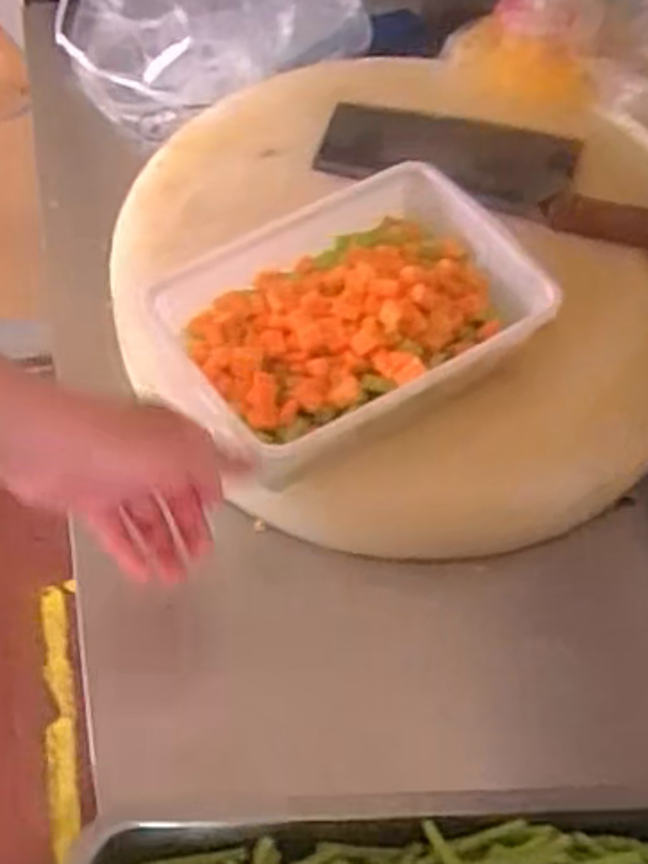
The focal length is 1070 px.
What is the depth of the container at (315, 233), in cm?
75.3
